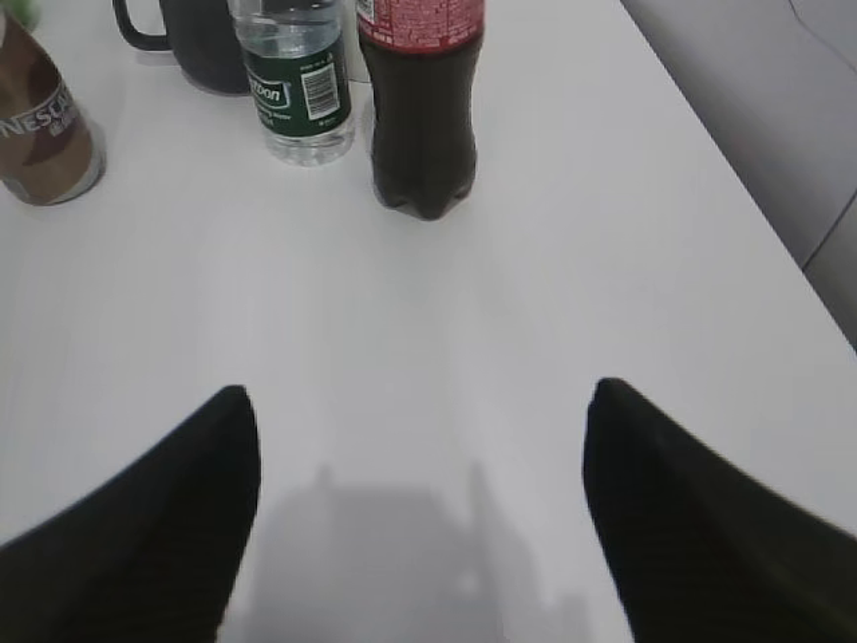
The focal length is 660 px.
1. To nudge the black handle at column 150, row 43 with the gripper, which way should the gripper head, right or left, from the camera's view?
left
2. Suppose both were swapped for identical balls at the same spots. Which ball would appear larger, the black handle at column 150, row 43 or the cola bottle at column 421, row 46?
the cola bottle
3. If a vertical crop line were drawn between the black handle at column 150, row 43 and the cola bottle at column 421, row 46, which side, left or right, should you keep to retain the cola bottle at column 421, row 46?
right
